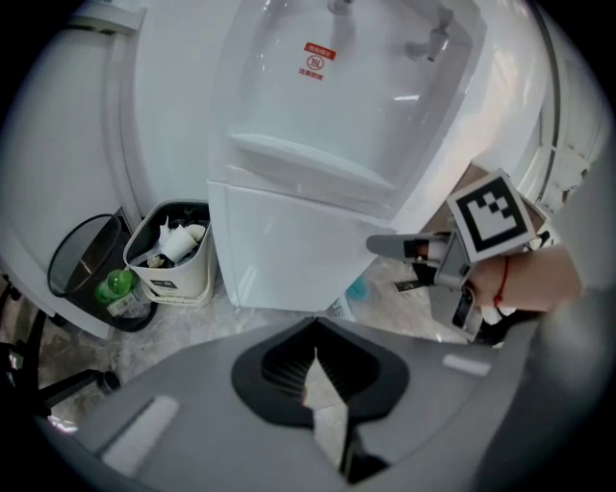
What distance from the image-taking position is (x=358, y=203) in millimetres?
195

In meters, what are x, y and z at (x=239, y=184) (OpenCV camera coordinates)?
(-0.083, -0.074, 0.152)

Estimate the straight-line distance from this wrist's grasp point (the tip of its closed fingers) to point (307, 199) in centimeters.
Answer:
13.6

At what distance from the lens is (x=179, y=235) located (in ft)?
0.89

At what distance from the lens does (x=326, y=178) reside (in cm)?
14.9

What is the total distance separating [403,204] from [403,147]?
0.09 meters

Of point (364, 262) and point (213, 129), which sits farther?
point (364, 262)

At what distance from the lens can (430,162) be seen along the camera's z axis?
0.532ft

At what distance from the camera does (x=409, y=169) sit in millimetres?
178

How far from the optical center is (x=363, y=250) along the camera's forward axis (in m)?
0.27

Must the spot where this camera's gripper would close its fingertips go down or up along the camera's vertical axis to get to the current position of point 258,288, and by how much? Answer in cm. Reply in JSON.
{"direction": "down", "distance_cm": 4.6}

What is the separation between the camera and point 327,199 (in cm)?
18.4

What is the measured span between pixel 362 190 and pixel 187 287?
39.7 cm

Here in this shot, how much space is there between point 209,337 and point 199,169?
45.6cm

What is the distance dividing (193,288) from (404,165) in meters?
0.48

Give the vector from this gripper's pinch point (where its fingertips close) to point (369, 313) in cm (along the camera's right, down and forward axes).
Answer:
(22.2, 21.0, 41.1)

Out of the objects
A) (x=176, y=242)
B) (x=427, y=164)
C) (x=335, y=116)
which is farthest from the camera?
(x=176, y=242)

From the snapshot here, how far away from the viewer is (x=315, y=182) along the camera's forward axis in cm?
15.5

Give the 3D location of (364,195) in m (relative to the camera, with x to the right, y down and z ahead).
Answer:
(0.071, -0.068, 0.180)

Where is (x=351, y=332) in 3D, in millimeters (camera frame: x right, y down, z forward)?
(25, 52, 78)

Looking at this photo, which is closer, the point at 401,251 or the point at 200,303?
the point at 401,251

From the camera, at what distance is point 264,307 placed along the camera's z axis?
1.329ft

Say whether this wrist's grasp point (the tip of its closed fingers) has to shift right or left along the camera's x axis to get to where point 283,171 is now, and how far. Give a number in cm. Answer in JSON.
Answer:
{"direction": "left", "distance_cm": 3.6}

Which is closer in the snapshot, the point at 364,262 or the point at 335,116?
the point at 335,116

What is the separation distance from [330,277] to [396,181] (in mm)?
227

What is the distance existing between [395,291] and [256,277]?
2.153ft

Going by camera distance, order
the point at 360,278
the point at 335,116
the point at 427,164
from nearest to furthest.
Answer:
the point at 335,116 → the point at 427,164 → the point at 360,278
